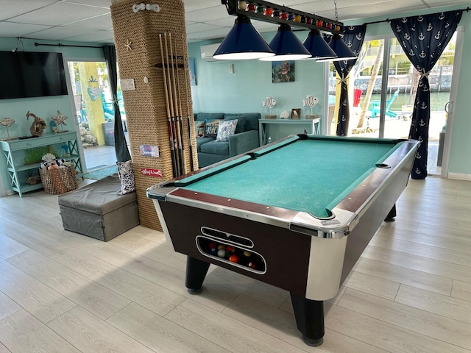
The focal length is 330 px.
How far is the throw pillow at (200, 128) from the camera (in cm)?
617.2
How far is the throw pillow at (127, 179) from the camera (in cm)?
355.7
